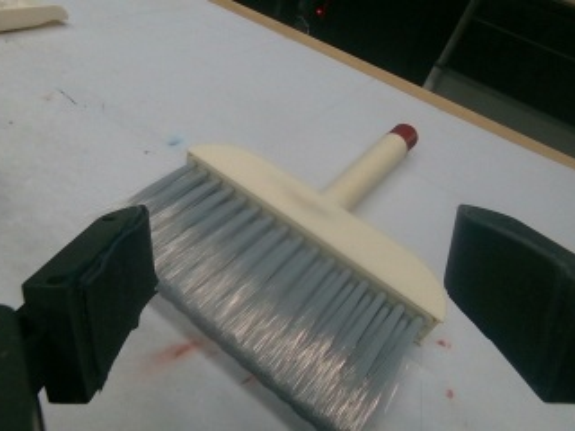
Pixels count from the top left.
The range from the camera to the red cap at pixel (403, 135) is 30.5 cm.
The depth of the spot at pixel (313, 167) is 28.2 cm.
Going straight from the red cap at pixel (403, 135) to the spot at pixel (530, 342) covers 24.8 cm.
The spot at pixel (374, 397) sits 15.2 cm from the camera.
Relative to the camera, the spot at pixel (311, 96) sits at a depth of 37.1 cm.
